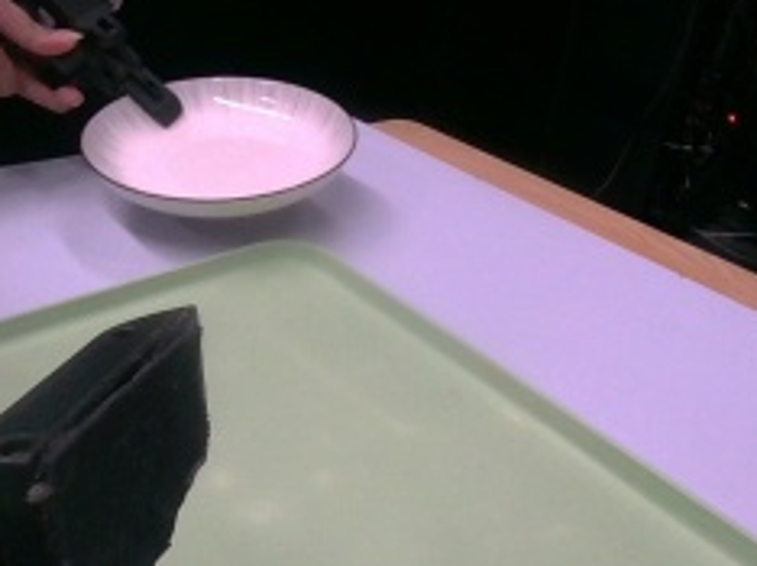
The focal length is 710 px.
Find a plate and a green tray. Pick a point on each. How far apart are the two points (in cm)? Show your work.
Plate: at (260, 143), depth ~ 53.1 cm
Green tray: at (435, 551), depth ~ 27.5 cm
Gap in the image plane ~ 25.5 cm
Depth gap = 53.1 - 27.5 = 25.6 cm
Distance = sqrt(gap in the image plane**2 + depth gap**2) = sqrt(25.5**2 + 25.6**2) = 36.1 cm
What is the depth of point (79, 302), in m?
0.372
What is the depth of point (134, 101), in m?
0.507
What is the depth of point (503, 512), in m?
0.295
